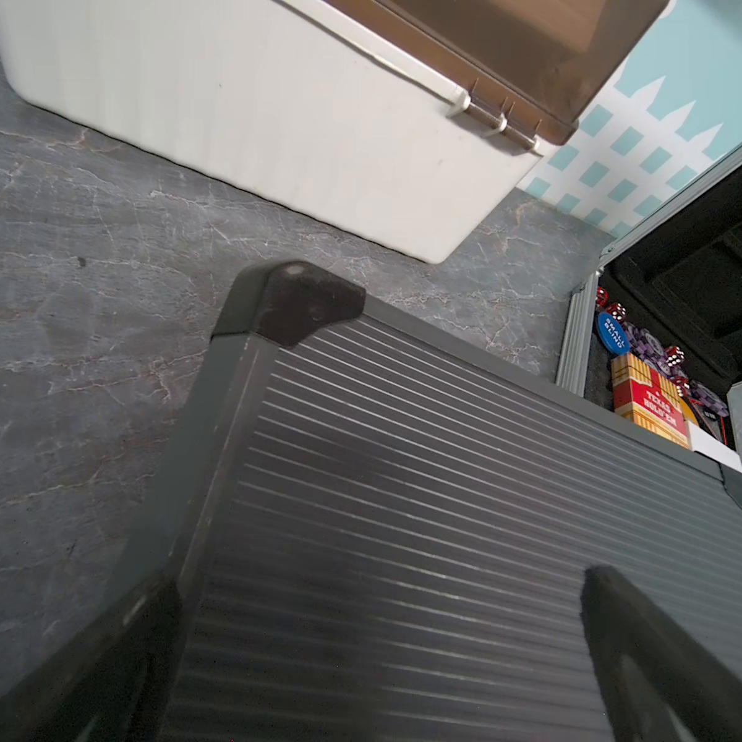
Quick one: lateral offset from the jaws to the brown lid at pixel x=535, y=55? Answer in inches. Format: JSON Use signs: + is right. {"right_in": 3.3}
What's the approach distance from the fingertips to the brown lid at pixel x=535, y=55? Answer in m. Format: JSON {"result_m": 0.205}
